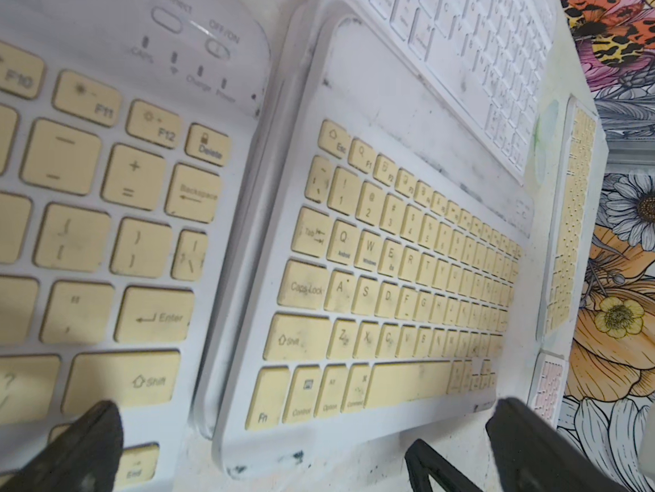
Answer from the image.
- point (396, 264) distance from lens: 173 millimetres
- point (253, 235) → point (479, 9) length: 195 millimetres
- camera range to point (479, 9): 218 millimetres
